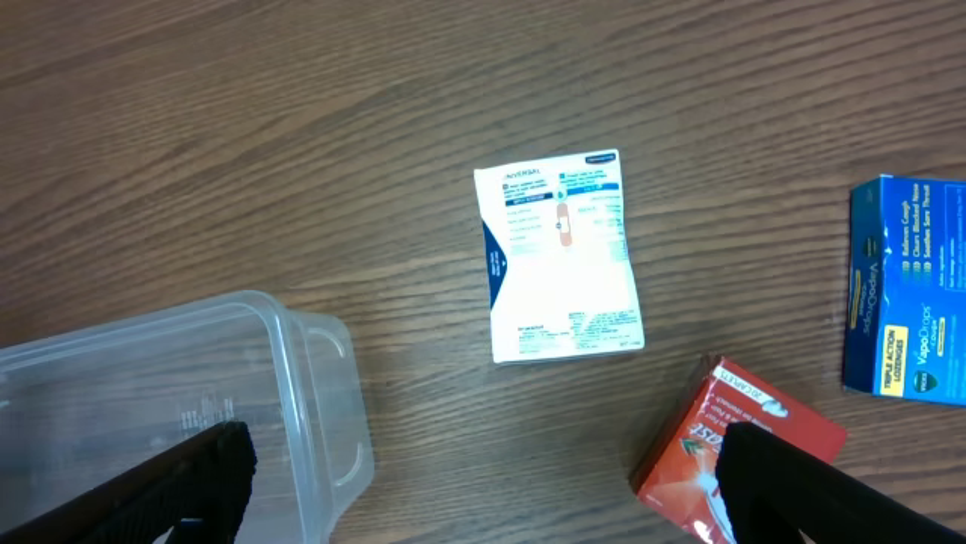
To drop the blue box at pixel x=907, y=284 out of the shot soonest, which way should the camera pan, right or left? Left
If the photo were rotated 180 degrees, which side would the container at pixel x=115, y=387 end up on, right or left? Right
